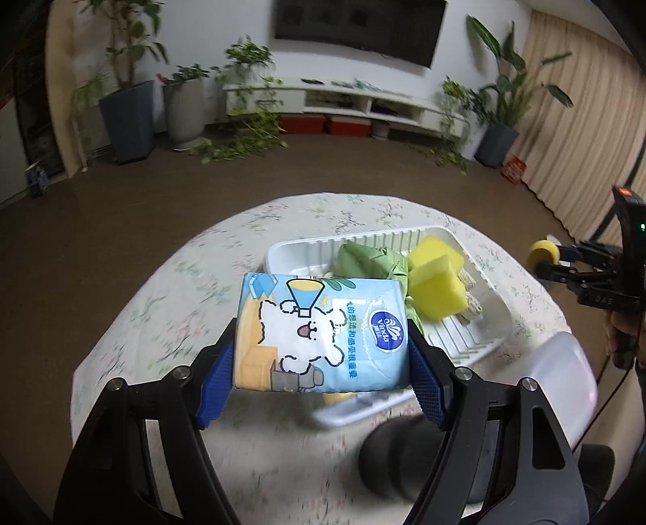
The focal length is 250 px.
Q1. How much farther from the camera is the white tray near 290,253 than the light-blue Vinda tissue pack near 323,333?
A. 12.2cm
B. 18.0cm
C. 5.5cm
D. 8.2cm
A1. B

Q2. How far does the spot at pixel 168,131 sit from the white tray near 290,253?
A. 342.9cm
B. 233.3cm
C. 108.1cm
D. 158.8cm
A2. D

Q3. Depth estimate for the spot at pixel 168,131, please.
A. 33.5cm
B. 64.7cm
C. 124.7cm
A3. C

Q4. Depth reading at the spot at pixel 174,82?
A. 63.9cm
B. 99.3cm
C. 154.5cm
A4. B

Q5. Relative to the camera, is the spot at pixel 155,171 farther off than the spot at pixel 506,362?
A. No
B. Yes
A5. B

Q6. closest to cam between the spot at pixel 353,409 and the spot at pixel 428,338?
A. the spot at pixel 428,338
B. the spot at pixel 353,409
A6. B

